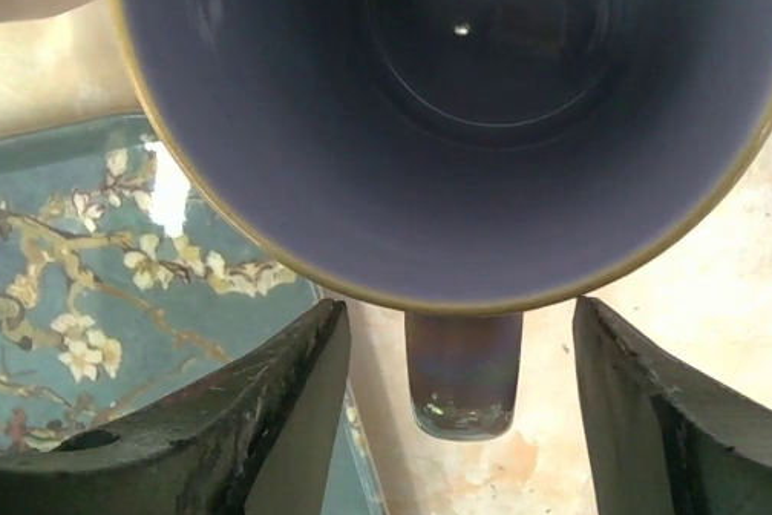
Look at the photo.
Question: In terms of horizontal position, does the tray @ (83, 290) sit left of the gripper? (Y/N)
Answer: Y

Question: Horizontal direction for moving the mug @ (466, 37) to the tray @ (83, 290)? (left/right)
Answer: left

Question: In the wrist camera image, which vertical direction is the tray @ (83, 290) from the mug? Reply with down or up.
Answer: down

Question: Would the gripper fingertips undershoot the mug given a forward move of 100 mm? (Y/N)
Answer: N

